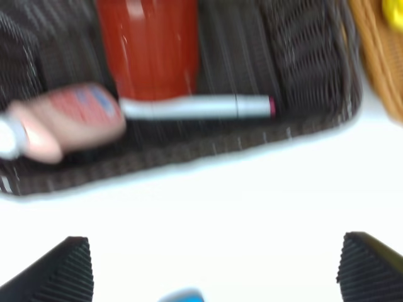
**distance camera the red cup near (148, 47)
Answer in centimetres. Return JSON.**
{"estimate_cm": 29.8}

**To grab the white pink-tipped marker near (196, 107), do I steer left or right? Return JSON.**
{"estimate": "left"}

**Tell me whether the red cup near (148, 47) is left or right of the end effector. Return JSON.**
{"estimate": "left"}

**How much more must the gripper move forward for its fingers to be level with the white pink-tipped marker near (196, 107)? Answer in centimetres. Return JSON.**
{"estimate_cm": 24.3}

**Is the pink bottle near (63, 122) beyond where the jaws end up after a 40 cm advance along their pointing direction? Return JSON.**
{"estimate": false}

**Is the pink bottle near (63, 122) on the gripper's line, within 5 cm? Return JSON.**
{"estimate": false}

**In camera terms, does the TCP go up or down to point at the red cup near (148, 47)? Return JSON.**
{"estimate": "up"}

